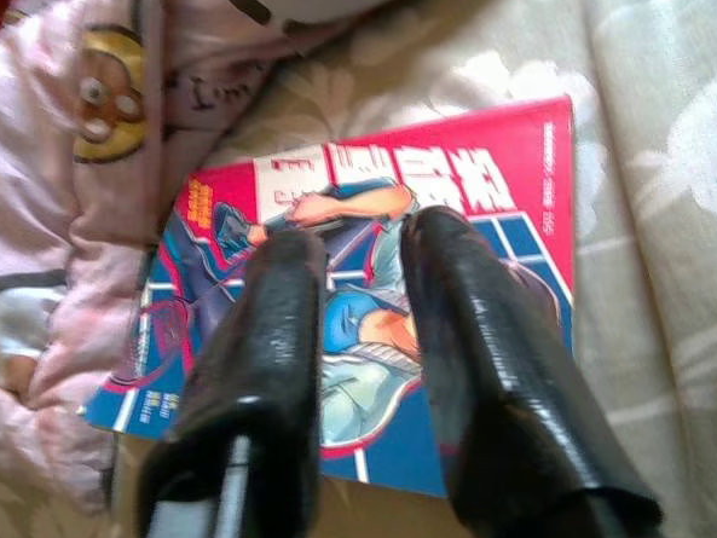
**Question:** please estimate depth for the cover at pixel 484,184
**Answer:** 19.2 centimeters

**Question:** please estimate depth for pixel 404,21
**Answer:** 26.3 centimeters

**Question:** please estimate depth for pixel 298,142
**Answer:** 26.8 centimeters

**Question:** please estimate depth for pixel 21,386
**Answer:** 24.9 centimeters

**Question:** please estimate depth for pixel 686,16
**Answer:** 18.1 centimeters

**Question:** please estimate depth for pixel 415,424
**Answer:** 16.4 centimeters

